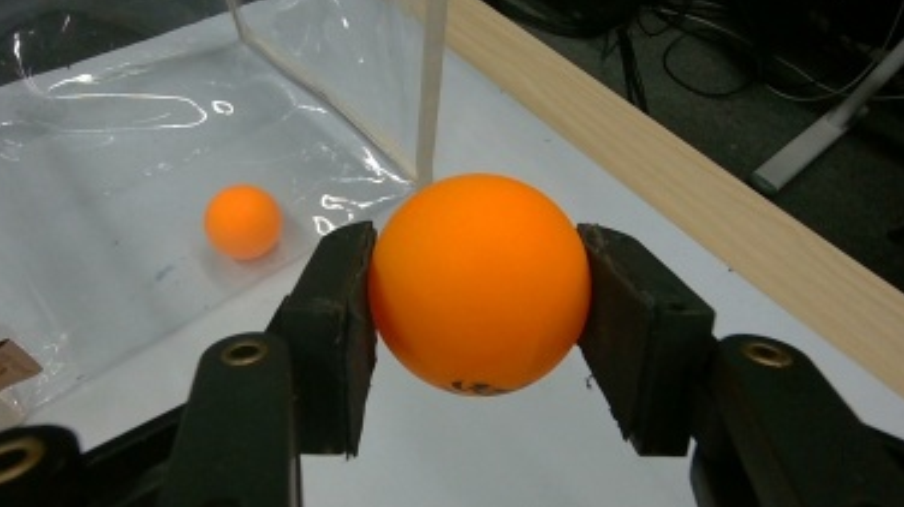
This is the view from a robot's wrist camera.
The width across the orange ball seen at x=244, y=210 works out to 3.8 cm.
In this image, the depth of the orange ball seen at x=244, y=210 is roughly 27.0 cm.
